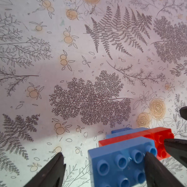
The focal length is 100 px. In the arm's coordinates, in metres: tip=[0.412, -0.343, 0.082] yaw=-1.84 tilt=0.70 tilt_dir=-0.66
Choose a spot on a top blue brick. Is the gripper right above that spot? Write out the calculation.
Top blue brick: pixel (121, 161)
Going straight down, the gripper lands at: (105, 156)
Error right in the picture: about 0.008 m
Error up in the picture: about 0.001 m
Picture right, in the arm's axes = (cos(yaw), sin(yaw)) = (cos(-1.84), sin(-1.84)) = (-0.266, -0.964)
Picture up, in the arm's axes = (-sin(yaw), cos(yaw)) = (0.964, -0.266)
Move = error right * picture right + error up * picture up = 0.008 * (-0.266, -0.964) + 0.001 * (0.964, -0.266) = (-0.001, -0.008) m
Goal = tip + move = (0.412, -0.343) + (-0.001, -0.008) = (0.411, -0.351) m
Distance to move = sqrt((-0.001)^2 + (-0.008)^2) = 0.008 m
Lined up (within 0.02 m)? 0.008 < 0.02, so yes
